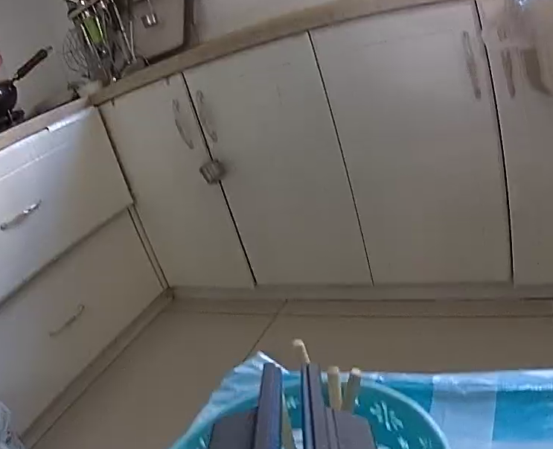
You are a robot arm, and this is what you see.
**Is the distance from the camera to the surface at [478, 100] greater than the distance to the surface at [350, 155]? (Y/N)**
N

**How much distance separates the camera from the surface at [45, 300]? (in mm)**
The depth of the surface at [45, 300] is 1130 millimeters.

**Tell which is farther away: the surface at [453, 338] or the surface at [435, 384].**
Of the surface at [453, 338] and the surface at [435, 384], the one farther from the camera is the surface at [453, 338].

**Range to the surface at [344, 243]? (in mm)**
The camera's distance to the surface at [344, 243] comes out to 1180 millimeters.

**Compute the depth of the surface at [50, 54] in camera coordinates. (in mm)**
The distance from the camera to the surface at [50, 54] is 1727 millimeters.

